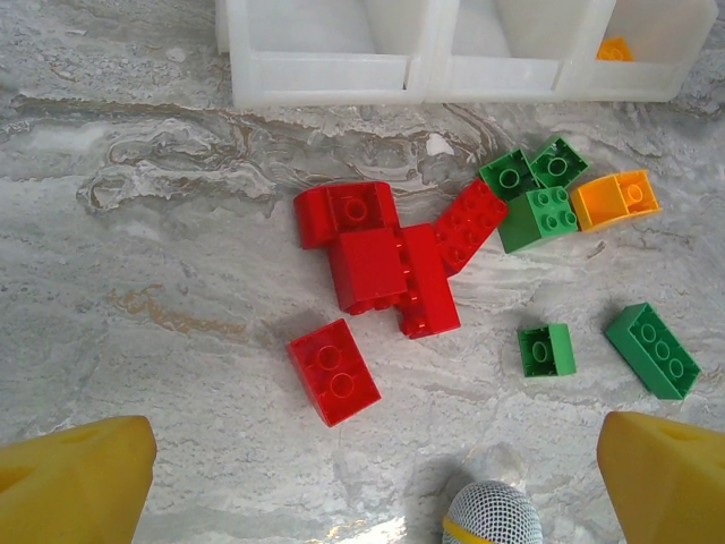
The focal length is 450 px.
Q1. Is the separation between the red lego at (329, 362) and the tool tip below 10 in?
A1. yes

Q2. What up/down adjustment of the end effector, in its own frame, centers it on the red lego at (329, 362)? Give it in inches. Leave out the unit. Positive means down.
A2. 2.9

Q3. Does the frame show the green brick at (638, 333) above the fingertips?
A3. yes

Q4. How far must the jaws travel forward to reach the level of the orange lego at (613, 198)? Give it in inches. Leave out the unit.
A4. 9.2

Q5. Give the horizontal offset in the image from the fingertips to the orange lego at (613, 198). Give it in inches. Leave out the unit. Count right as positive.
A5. 6.6

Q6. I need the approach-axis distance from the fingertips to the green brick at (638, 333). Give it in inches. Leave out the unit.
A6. 7.6

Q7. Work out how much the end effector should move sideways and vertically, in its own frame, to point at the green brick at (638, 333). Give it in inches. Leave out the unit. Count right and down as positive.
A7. (7.3, 3.9)

